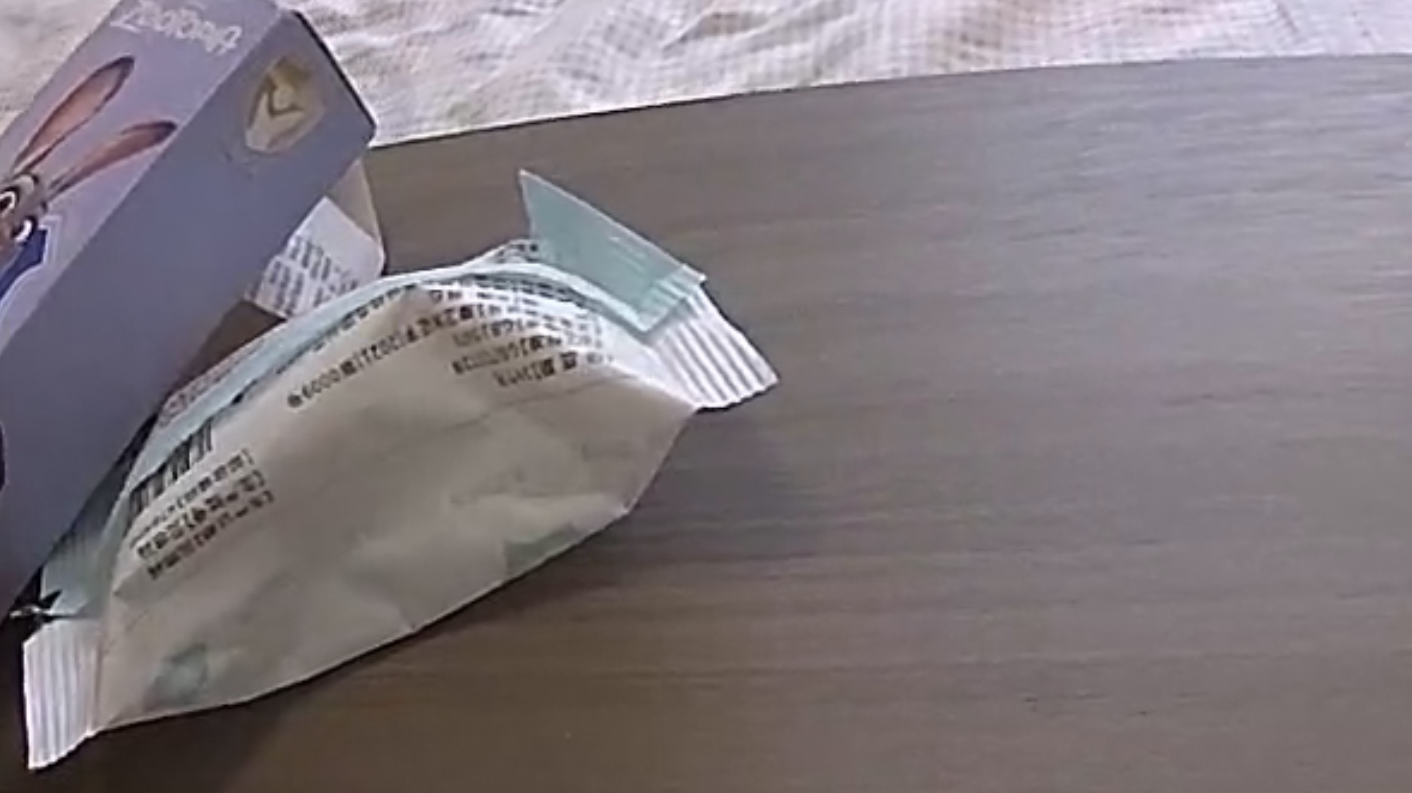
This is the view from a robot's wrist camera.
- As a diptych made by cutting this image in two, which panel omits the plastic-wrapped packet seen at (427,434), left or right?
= right
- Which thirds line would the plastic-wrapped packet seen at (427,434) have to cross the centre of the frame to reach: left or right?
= right
